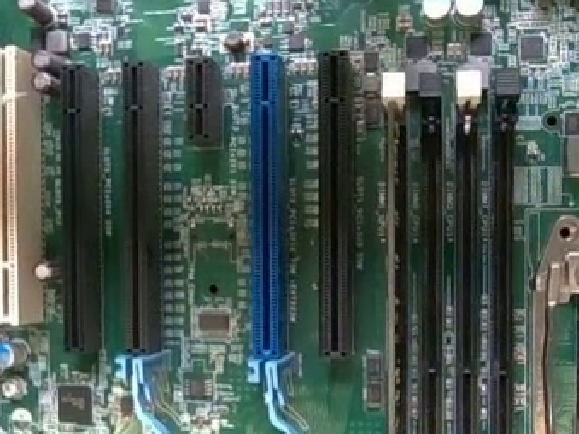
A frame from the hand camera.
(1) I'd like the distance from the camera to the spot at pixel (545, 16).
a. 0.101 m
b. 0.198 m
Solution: b
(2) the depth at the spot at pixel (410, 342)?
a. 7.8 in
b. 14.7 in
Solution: a
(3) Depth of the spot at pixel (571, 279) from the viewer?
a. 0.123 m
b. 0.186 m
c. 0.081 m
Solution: b
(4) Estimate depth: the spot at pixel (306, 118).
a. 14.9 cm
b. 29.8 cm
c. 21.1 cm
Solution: c
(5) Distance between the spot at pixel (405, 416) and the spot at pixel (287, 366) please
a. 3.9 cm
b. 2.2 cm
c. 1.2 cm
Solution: a
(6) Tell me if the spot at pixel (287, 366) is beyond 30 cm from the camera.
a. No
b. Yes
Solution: a
